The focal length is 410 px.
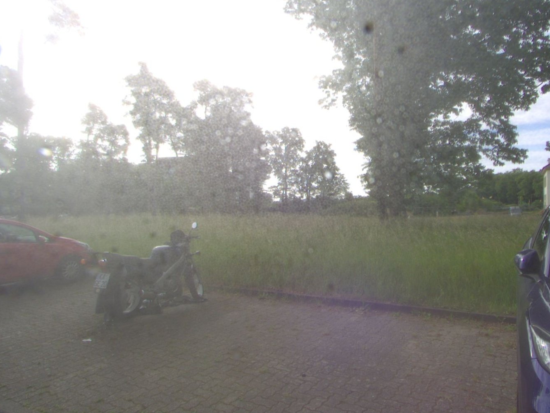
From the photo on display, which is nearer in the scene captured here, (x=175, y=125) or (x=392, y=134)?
(x=392, y=134)

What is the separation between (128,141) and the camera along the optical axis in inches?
3110

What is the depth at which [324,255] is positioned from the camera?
765 centimetres

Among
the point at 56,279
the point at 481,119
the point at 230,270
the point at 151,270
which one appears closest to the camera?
the point at 151,270

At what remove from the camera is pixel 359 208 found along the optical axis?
75.0 metres

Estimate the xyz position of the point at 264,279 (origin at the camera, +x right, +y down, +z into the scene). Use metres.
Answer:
(-0.18, 1.31, 7.56)

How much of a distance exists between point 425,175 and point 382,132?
10170 millimetres

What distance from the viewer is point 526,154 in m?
24.4

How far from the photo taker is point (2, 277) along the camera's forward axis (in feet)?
26.1

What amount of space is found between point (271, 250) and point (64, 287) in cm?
429

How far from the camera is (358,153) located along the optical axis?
1173 inches

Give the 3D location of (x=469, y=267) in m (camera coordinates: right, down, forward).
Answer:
(3.24, 0.98, 6.58)

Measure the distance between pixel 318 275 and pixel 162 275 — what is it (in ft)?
8.87

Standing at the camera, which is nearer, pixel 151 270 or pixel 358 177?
pixel 151 270

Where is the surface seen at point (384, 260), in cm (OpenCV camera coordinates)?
(191, 90, 691)

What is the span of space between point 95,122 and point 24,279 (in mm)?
77871

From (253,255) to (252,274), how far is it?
1.73 ft

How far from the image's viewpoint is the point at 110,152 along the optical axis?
73.8 meters

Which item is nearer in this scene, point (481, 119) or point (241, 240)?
point (241, 240)

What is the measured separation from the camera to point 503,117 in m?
24.3

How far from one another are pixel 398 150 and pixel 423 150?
9.73ft

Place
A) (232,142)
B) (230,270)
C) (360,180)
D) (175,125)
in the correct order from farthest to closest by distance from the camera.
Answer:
(175,125) → (232,142) → (360,180) → (230,270)

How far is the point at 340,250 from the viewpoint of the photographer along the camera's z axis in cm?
790
